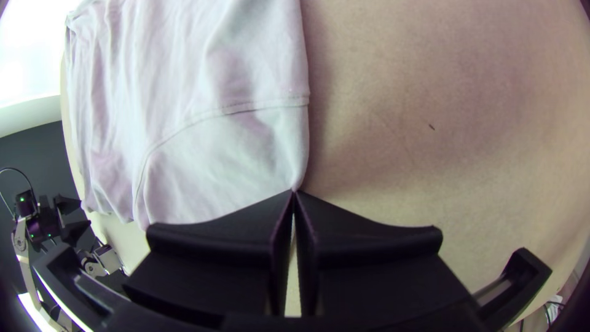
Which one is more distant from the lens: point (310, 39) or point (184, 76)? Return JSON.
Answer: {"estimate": "point (184, 76)"}
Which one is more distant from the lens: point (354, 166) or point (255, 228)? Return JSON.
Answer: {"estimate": "point (354, 166)"}
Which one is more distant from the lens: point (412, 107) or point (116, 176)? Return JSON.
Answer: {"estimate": "point (116, 176)"}
